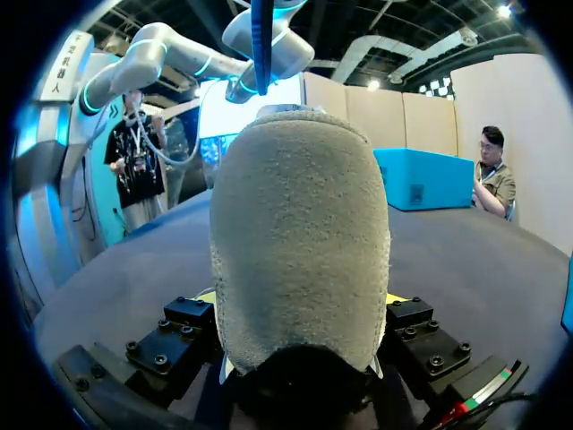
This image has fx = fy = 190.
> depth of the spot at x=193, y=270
20 cm
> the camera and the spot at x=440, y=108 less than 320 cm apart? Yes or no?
yes
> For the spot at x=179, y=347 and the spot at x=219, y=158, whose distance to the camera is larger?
the spot at x=219, y=158
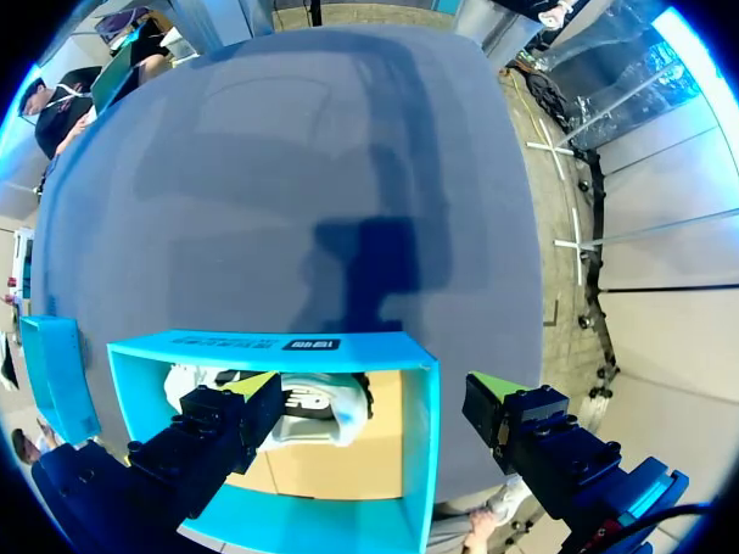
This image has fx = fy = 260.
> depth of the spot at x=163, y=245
32 cm
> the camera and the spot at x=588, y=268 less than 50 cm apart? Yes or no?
no
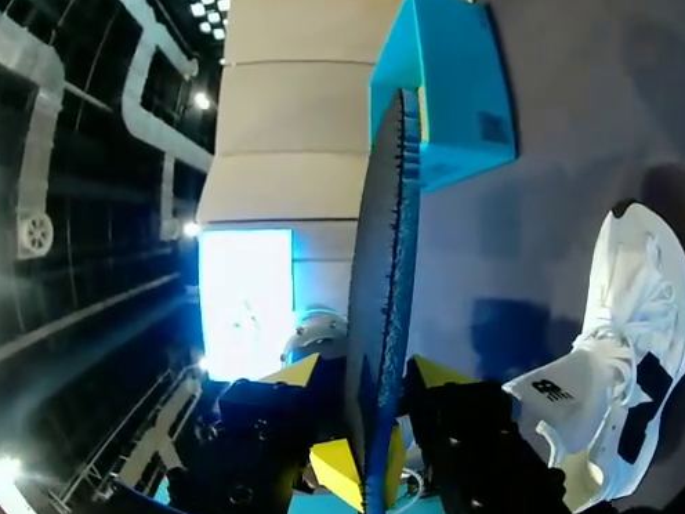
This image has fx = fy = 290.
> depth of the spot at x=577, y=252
24 cm
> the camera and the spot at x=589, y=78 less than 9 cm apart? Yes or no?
no
